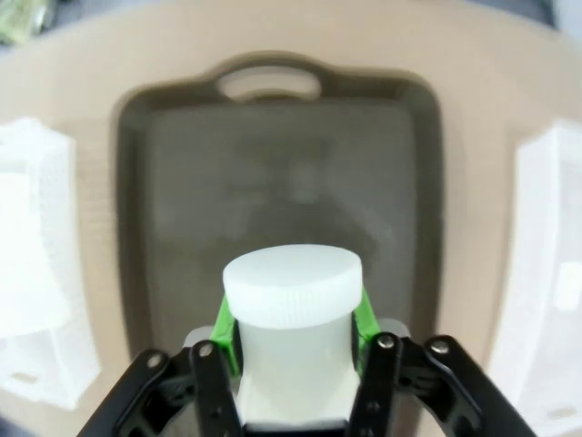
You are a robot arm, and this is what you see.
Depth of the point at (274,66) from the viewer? That's 24.4 cm.
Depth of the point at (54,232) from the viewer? That's 25.5 cm.
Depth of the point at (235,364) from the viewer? That's 10.9 cm.
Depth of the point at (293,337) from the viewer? That's 11.2 cm.
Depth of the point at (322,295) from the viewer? That's 11.2 cm.
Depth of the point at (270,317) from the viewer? That's 11.2 cm.
